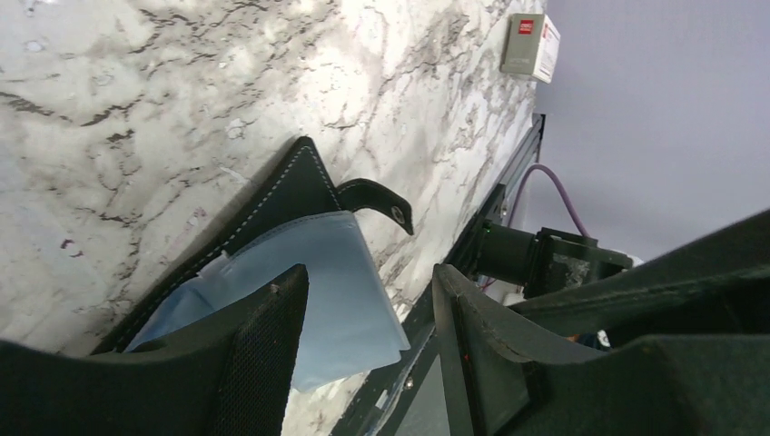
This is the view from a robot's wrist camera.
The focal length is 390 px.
Query: Does the end effector need a leftward or rightward shift to align with the black card holder located at column 298, row 194?
Result: Left.
